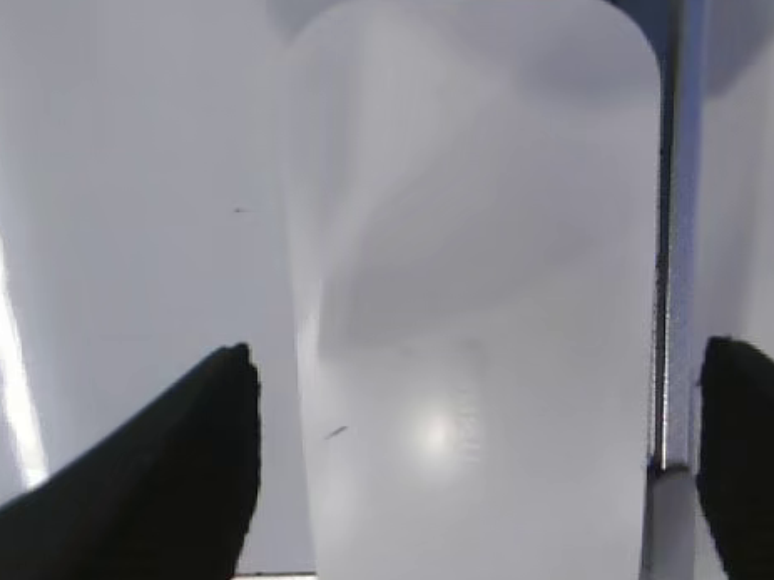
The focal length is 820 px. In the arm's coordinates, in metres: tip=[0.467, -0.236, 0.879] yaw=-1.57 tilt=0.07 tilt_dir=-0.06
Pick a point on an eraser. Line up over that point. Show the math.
Eraser: at (472, 305)
Spot straight below the gripper: (472, 315)
Error right in the picture ≈ 0.000 m
Error up in the picture ≈ 0.002 m
Picture right, in the arm's axes = (cos(yaw), sin(yaw)) = (cos(-1.57), sin(-1.57)) = (0.001, -1.000)
Picture up, in the arm's axes = (-sin(yaw), cos(yaw)) = (1.000, 0.001)
Move = error right × picture right + error up × picture up = 0.000 × (0.001, -1.000) + 0.002 × (1.000, 0.001) = (0.002, 0.000) m
Target = tip + move = (0.467, -0.236) + (0.002, 0.000) = (0.469, -0.236) m
Length of the move = √(0.002² + 0.000²) = 0.002 m
Lined up already (within 0.02 m)? 0.002 < 0.02, so yes
